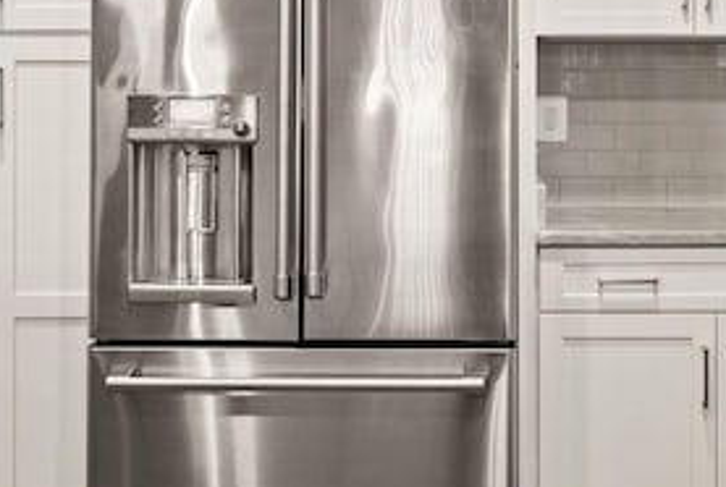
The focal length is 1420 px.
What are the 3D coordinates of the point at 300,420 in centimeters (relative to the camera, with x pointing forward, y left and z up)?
(307, 13, -37)

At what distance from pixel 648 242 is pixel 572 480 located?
59 centimetres

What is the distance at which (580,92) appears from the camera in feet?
12.7

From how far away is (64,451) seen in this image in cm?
340

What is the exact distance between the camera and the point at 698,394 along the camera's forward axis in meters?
3.32

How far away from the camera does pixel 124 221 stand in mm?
3084

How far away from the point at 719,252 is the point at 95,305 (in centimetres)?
142

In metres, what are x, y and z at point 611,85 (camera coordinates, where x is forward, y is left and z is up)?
(3.86, -0.69, 0.44)

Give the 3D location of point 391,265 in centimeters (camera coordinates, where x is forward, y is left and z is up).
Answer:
(305, -6, -5)

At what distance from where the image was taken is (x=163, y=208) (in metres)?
3.08

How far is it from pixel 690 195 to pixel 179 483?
163 cm

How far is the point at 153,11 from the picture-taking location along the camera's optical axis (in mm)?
3039

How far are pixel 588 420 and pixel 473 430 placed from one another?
43cm

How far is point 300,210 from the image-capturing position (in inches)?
120

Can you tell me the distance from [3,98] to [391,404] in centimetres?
115

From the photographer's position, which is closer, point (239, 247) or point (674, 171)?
point (239, 247)

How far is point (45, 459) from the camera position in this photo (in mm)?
3399

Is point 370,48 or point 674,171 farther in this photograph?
point 674,171

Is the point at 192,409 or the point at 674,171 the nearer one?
the point at 192,409

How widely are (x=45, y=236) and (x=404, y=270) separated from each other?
875 millimetres

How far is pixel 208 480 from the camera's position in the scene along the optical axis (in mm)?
3104
